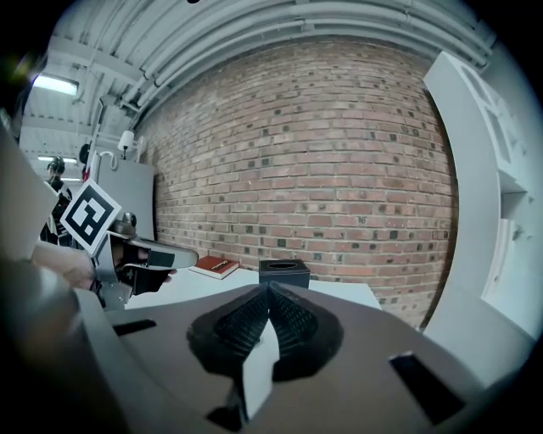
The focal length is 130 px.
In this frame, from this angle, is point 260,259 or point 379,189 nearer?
point 379,189

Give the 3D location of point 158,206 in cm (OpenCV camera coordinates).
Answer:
(-102.2, -11.4, 93.3)

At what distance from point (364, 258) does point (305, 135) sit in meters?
0.650

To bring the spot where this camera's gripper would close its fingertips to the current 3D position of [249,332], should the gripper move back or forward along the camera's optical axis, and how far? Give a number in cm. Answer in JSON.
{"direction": "back", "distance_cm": 3.0}

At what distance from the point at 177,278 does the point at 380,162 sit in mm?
1115

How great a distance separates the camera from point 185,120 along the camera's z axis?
785 millimetres

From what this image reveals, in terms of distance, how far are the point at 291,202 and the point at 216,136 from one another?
0.638m

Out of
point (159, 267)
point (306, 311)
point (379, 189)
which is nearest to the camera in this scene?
point (306, 311)

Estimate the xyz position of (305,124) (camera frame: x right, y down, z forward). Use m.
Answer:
(0.166, -0.472, 0.541)

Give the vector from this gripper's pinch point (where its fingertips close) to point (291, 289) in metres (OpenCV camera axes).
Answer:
(0.023, 0.003, -0.012)

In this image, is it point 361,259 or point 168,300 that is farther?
point 361,259

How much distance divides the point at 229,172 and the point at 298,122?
454mm

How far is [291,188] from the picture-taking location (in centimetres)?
58.9

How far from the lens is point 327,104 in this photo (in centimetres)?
49.7

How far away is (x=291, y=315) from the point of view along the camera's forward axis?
0.075m

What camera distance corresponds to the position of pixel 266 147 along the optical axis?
60.8cm

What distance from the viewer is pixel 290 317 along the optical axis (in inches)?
2.98

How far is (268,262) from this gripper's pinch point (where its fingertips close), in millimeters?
467

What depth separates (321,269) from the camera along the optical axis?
0.570 meters

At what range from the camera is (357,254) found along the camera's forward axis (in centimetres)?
51.5

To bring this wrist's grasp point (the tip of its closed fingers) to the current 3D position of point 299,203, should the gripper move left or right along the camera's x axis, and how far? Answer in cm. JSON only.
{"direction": "right", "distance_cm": 13.4}

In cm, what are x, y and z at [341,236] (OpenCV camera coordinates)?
(31.6, 8.1, 53.5)

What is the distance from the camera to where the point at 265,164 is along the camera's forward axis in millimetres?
616

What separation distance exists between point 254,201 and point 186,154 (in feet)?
2.235

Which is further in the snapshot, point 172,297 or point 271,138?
point 271,138

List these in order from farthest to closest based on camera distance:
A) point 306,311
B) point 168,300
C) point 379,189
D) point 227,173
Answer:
1. point 227,173
2. point 379,189
3. point 168,300
4. point 306,311

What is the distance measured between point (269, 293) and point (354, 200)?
56.8 centimetres
